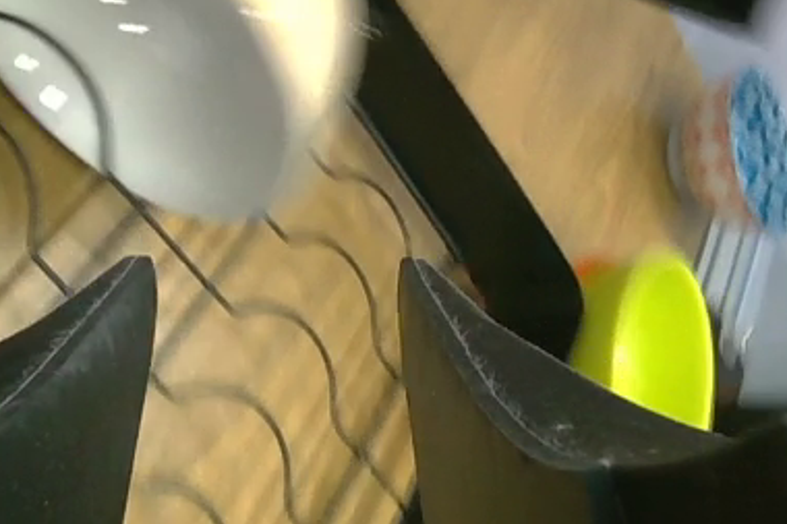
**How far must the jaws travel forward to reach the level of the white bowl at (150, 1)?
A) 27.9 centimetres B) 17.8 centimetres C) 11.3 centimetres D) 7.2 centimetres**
D

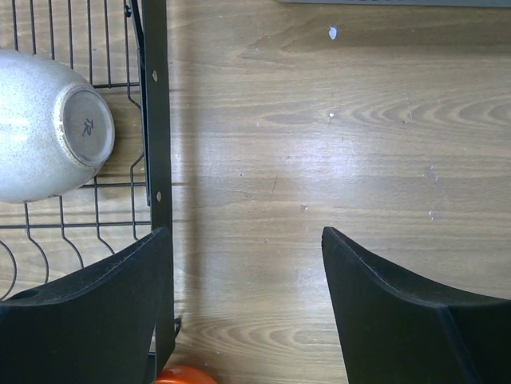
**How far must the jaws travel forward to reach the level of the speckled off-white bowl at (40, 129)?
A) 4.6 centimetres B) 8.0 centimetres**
B

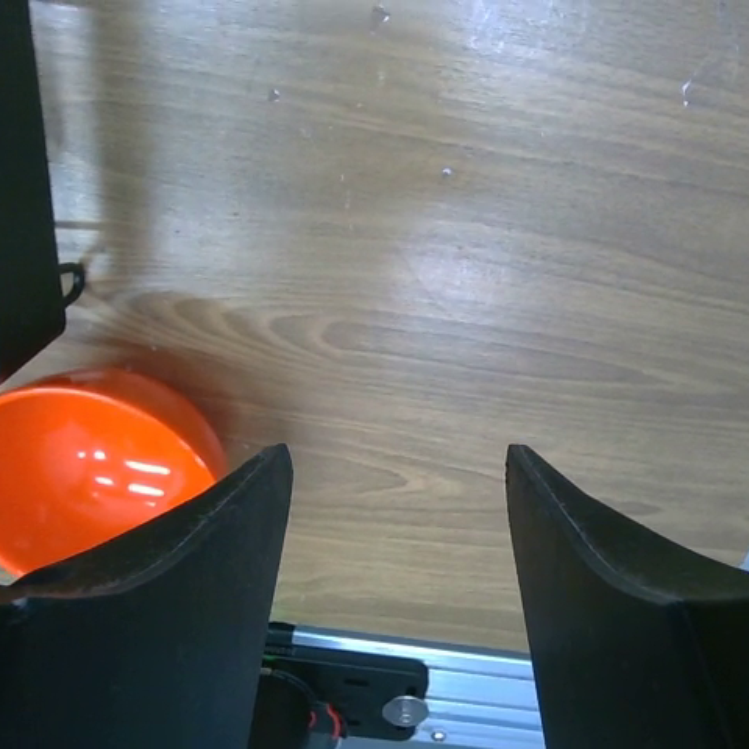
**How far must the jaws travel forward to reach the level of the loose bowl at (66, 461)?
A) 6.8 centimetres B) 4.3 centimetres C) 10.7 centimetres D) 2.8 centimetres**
A

